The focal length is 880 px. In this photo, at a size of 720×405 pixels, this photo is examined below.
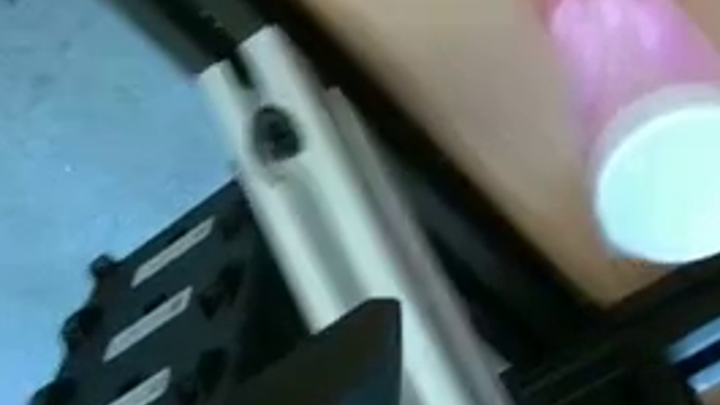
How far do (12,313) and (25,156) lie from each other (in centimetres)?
27.7

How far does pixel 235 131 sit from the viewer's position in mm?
173

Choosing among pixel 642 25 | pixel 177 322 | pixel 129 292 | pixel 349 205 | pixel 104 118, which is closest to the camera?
pixel 642 25

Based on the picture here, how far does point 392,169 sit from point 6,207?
113.8cm

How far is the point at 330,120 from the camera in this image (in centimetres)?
16.9

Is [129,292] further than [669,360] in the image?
Yes

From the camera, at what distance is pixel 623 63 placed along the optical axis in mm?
126

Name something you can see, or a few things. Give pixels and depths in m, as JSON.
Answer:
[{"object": "pink white-capped bottle", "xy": [637, 101], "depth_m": 0.115}]

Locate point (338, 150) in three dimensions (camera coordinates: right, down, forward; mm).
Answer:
(-3, -9, 165)

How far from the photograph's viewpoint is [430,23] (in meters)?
0.171

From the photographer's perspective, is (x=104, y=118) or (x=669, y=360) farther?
(x=104, y=118)

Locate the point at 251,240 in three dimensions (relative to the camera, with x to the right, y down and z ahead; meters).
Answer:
(-0.040, 0.014, 0.352)

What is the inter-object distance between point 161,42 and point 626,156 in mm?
96

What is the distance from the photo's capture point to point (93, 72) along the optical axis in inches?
43.53

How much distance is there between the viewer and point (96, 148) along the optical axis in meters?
1.172

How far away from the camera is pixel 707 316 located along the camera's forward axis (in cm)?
18.9

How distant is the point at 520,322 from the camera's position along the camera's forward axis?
0.206m
